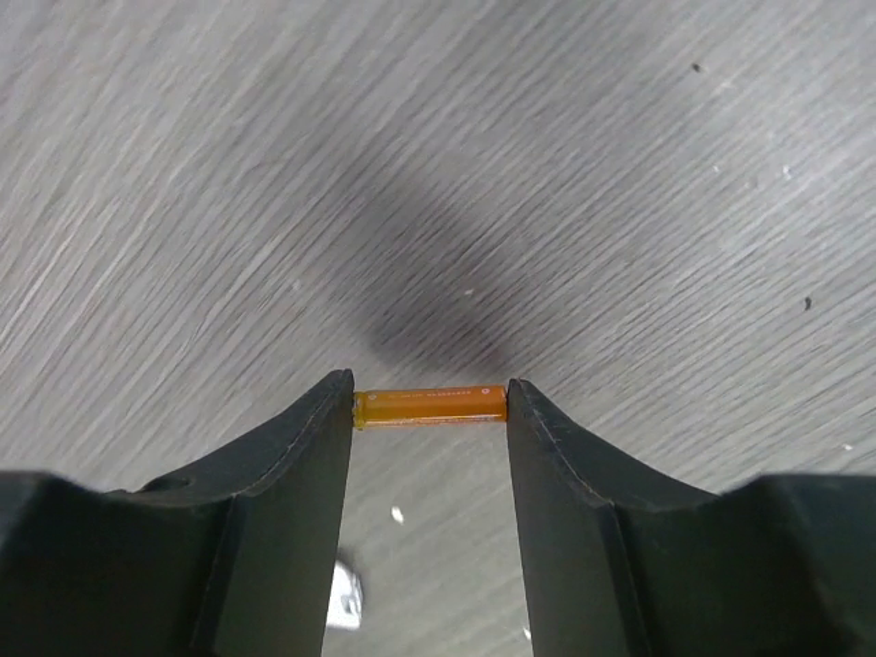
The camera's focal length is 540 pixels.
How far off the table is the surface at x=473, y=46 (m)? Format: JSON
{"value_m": 0.000}

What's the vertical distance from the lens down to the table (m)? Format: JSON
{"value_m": 0.149}

